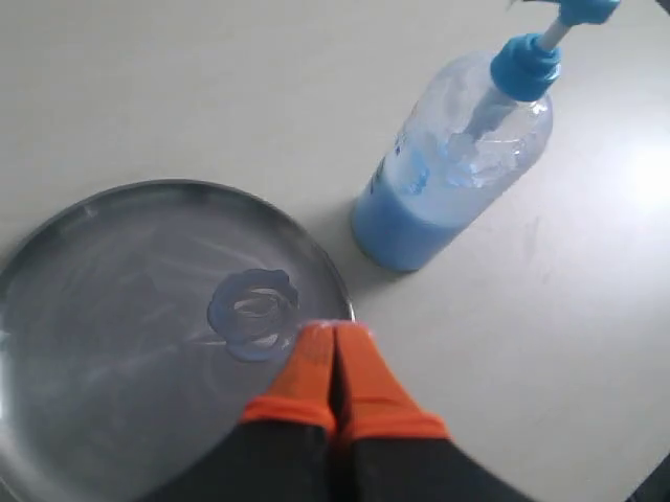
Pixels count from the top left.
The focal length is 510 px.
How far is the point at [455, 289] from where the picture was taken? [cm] 46.1 cm
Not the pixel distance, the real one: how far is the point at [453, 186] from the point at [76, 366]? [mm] 281 mm
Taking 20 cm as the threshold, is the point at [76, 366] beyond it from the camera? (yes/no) yes
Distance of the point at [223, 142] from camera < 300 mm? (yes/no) no
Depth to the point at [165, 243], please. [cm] 40.8 cm
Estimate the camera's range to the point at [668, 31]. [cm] 75.1 cm
